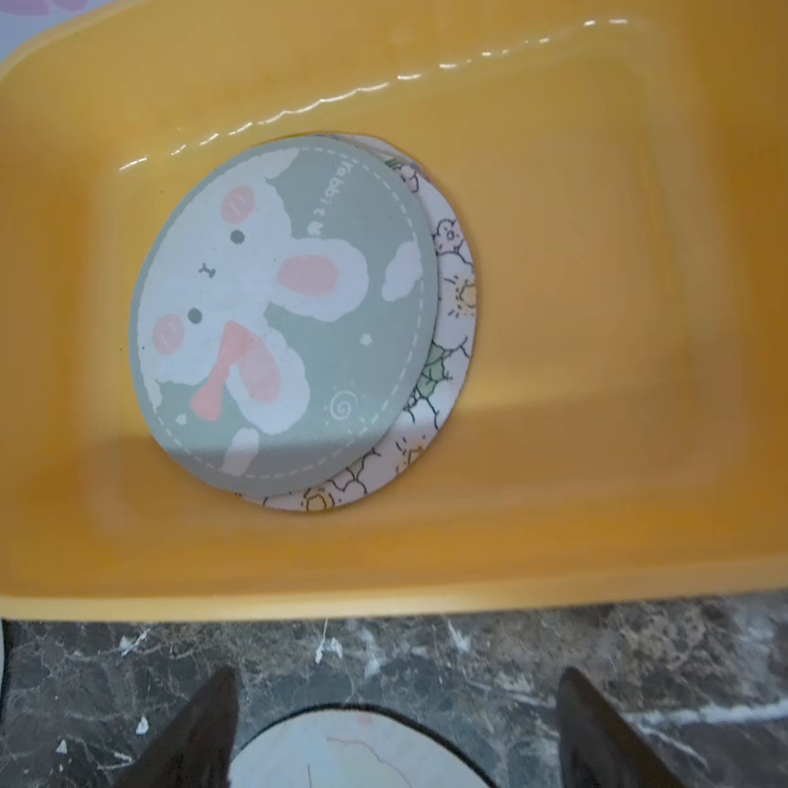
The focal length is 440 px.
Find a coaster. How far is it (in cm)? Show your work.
Position in the image: (285, 310)
Edge pixels: (197, 476), (370, 156)
Apparent size = √((370 − 197)² + (476 − 156)²) = 364 px
Actual size ≈ 17.5 cm
Depth = focal length × actual size / apparent size = 440 × 17.5 / 364 = 21.2 cm
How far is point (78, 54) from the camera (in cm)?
21.3
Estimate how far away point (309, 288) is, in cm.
21.9
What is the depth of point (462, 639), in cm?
19.8
